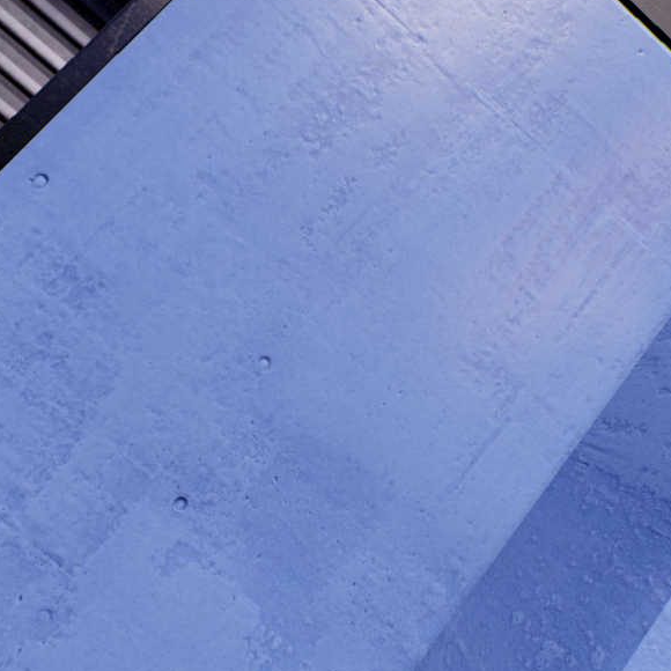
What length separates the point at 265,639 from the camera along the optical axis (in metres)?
1.12

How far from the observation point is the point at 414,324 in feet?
4.00

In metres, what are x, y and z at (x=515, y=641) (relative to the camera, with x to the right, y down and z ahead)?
(0.47, 0.81, 0.99)

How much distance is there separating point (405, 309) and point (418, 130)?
1.99ft

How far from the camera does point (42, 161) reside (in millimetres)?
1097

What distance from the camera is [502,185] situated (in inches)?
50.2

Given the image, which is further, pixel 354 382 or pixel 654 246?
pixel 654 246

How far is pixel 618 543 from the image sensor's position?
954 mm

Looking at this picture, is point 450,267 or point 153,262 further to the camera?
point 450,267

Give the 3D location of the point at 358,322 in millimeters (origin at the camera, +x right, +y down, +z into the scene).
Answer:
(72, -43, 1196)

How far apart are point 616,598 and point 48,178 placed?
188cm

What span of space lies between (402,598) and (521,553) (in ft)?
1.30

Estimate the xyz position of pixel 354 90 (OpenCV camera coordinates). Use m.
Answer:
(0.06, -0.81, 1.22)

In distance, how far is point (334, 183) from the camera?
3.95 ft

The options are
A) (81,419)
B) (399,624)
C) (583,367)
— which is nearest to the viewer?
(81,419)

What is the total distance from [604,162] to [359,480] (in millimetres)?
1389

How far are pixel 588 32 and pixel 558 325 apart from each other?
1056 mm

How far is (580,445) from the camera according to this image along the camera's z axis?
1259 millimetres

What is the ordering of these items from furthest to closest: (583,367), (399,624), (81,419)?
(583,367) → (399,624) → (81,419)

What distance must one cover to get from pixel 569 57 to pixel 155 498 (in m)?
2.02

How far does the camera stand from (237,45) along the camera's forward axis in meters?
1.18

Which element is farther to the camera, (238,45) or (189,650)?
(238,45)

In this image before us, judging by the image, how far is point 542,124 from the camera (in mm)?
1302
